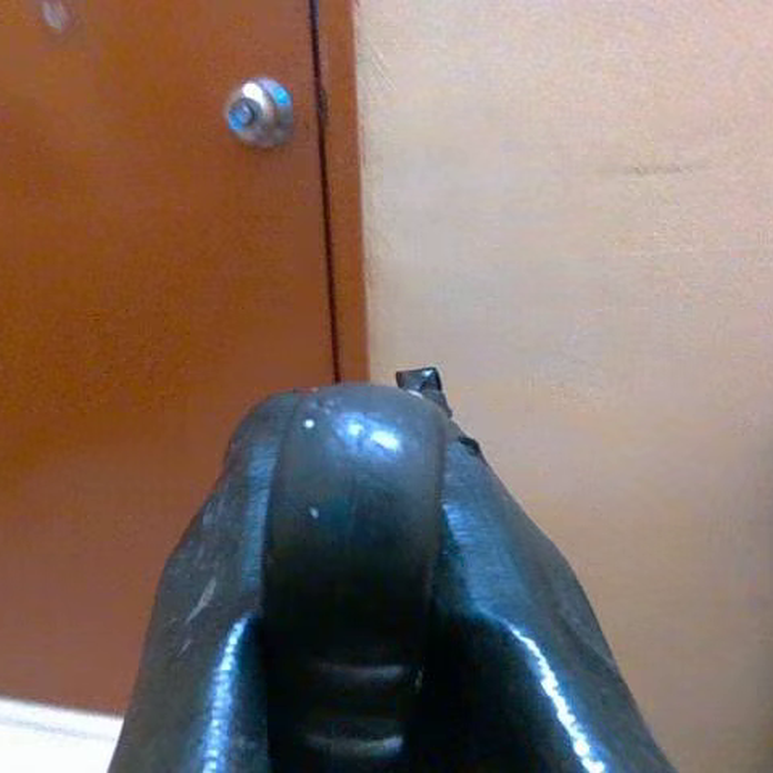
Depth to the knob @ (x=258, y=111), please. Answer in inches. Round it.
23 inches
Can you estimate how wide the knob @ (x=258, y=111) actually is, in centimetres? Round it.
6 centimetres
